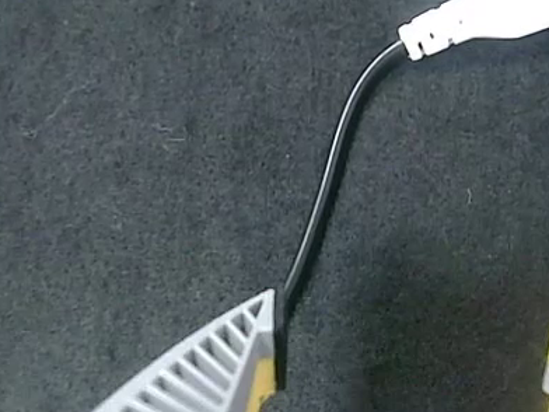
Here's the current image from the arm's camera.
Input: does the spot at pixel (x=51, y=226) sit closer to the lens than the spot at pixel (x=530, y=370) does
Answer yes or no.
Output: No
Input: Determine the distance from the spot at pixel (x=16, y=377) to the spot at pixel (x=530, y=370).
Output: 127 millimeters
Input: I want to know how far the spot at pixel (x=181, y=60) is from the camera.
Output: 171 millimeters
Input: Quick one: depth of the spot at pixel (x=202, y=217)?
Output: 164 millimeters
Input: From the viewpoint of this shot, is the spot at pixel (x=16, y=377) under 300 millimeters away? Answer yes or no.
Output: Yes
